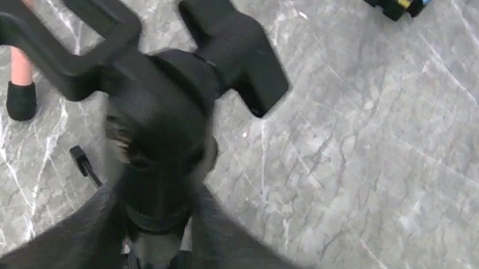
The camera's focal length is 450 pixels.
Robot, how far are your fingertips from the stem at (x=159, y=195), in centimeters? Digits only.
3.7

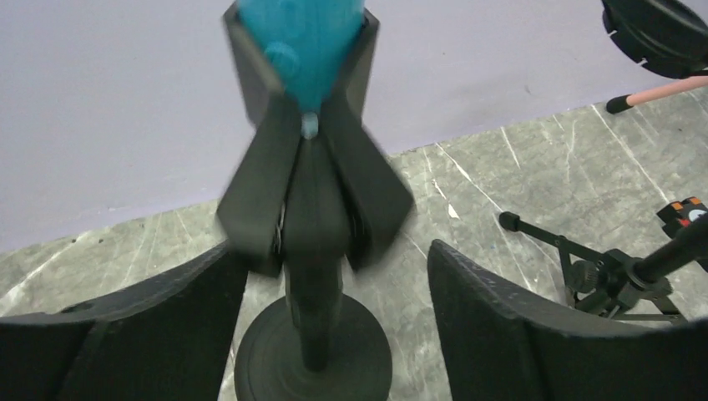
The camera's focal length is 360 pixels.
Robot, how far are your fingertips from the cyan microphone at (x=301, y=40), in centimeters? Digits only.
8.4

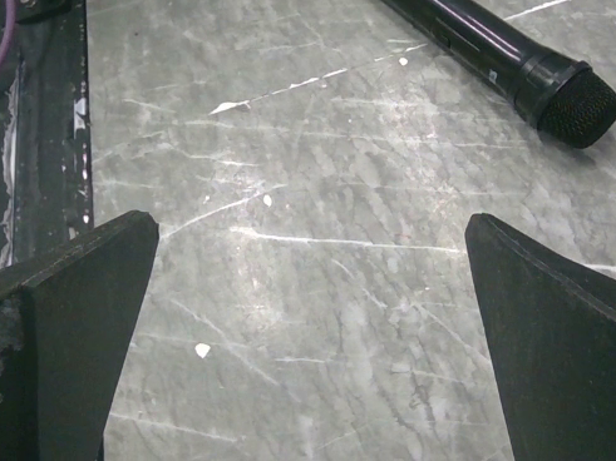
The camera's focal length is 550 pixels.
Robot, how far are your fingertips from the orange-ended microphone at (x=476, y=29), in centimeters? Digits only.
25.9

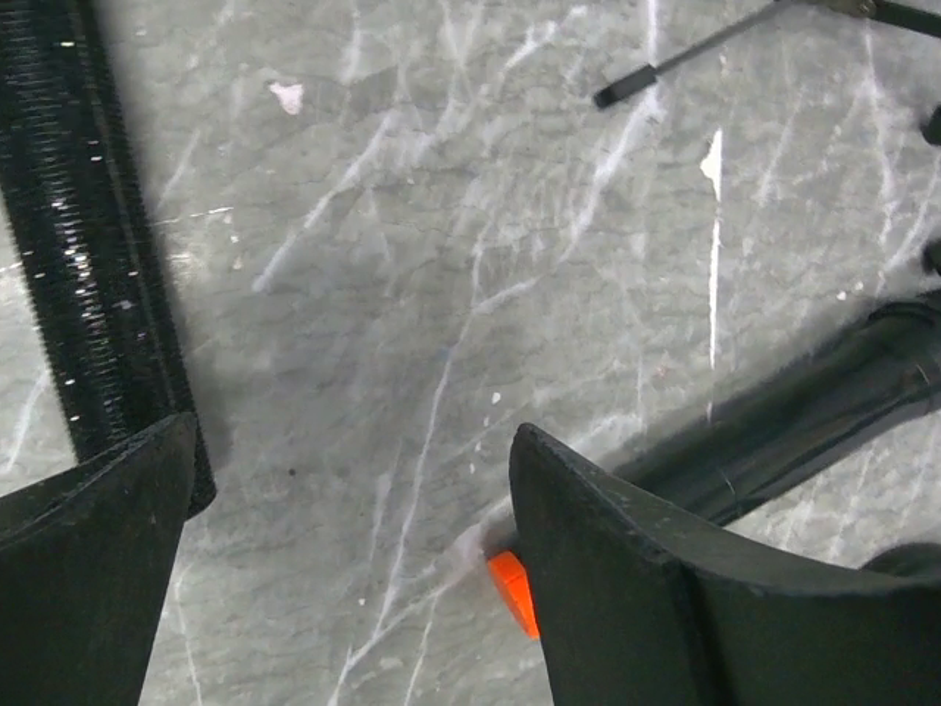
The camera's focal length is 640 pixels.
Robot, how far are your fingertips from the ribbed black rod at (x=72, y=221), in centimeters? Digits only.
10.2

